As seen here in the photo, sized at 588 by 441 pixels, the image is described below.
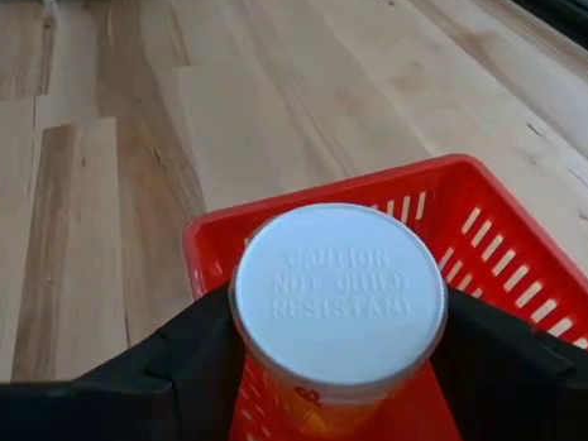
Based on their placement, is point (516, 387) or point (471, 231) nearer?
point (516, 387)

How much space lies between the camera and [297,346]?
8.1cm

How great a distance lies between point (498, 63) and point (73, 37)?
0.34m

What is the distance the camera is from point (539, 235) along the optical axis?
12.9 cm

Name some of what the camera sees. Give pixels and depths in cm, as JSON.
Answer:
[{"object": "slotted red basket", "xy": [521, 286], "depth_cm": 13.7}, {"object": "pill bottle", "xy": [340, 305], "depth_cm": 8.7}]

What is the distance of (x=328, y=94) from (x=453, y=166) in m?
0.15

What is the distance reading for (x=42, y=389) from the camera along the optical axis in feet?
0.12

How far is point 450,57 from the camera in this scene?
1.036 ft

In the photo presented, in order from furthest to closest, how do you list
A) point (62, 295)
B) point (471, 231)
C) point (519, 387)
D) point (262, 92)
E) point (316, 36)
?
point (316, 36) > point (262, 92) > point (62, 295) > point (471, 231) > point (519, 387)

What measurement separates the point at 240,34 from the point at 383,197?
0.25m

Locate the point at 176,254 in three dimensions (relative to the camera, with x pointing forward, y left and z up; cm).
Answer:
(19.9, 5.7, -1.7)

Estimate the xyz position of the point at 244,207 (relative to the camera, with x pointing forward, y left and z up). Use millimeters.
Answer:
(142, 17, 4)

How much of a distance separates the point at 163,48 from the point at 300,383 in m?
0.32

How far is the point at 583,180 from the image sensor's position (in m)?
0.23

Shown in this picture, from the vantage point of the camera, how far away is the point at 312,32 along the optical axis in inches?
13.49

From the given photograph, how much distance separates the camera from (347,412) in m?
0.09

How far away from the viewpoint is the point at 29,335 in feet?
0.57

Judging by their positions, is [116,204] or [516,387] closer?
[516,387]
